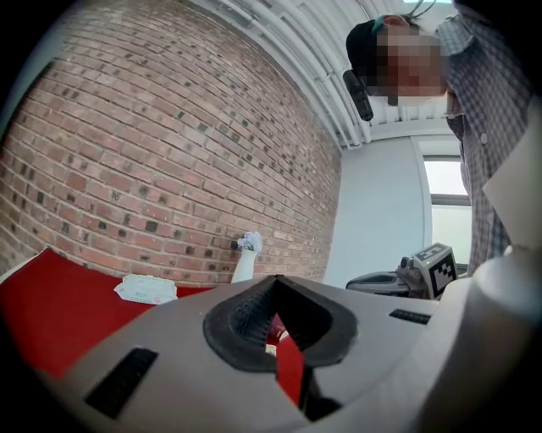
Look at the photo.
- please estimate depth for the point at (192, 198)
[A] 0.120 meters [B] 0.479 meters [C] 0.958 meters [D] 0.239 meters
- [B] 0.479 meters
- Depth of the point at (380, 238) from the viewer?
[A] 0.779 meters [B] 2.660 meters [C] 1.173 meters [D] 1.766 meters
- [C] 1.173 meters
- For my depth test, please say which of the point at (307, 249) and the point at (172, 192) is the farther object.
[A] the point at (172, 192) [B] the point at (307, 249)
- [B] the point at (307, 249)
- how far away is the point at (346, 174) from the camera in this shot
[A] 1.628 meters [B] 0.969 meters [C] 2.734 meters
- [A] 1.628 meters
- Let me know the depth of the point at (235, 277).
[A] 1.851 meters [B] 0.291 meters [C] 0.539 meters [D] 0.999 meters
- [C] 0.539 meters
- How far away from the viewer does the point at (305, 176) sit?
[A] 1.034 meters [B] 1.827 meters [C] 0.585 meters [D] 0.331 meters
- [A] 1.034 meters
- What's the distance between the point at (192, 198) and the point at (172, 192)?
[A] 0.085 meters [B] 0.019 meters [C] 0.040 meters [D] 0.009 meters
- [A] 0.085 meters
